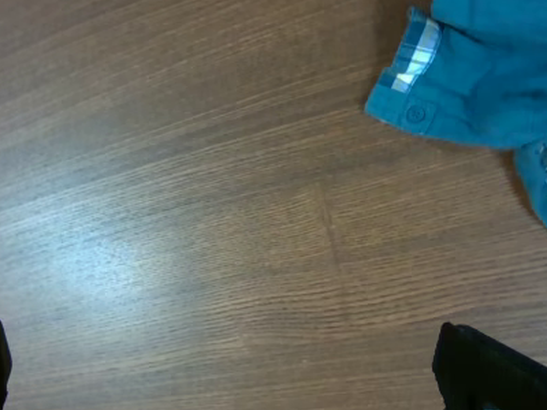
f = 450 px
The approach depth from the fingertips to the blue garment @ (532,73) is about 18 centimeters.
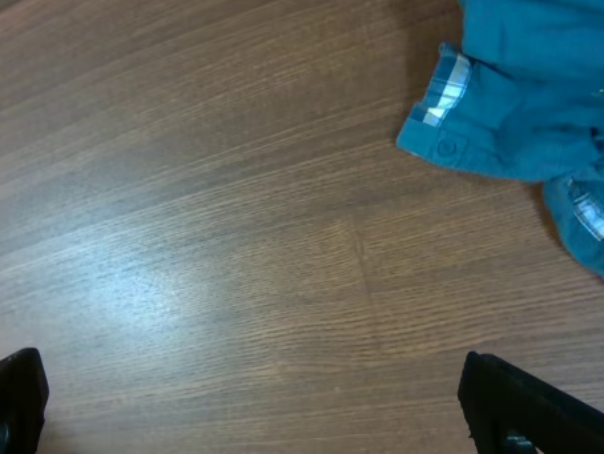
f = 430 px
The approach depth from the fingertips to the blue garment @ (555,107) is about 18 centimeters.
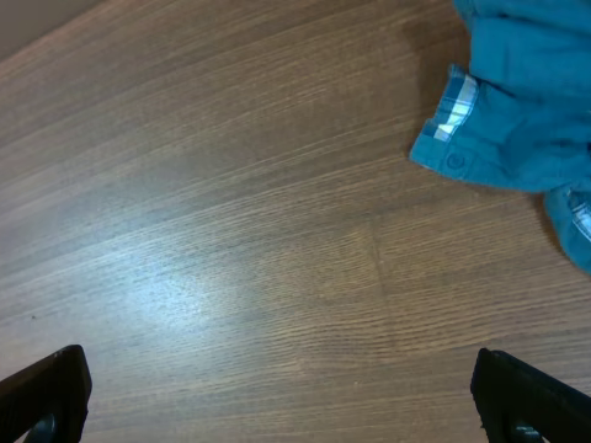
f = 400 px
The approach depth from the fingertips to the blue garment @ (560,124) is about 17 centimeters.
